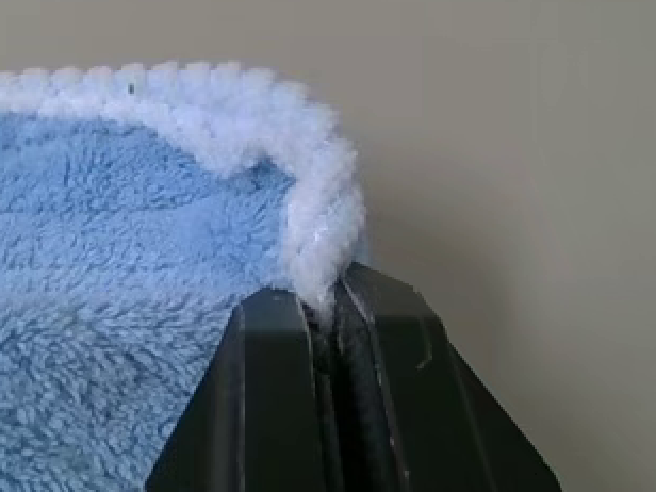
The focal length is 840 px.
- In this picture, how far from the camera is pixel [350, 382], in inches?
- About 3 in
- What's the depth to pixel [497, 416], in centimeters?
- About 7 cm
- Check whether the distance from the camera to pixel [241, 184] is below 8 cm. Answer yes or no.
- No
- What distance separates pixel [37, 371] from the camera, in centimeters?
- About 9 cm
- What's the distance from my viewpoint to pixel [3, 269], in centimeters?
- About 10 cm
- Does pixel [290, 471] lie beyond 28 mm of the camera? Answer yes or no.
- Yes
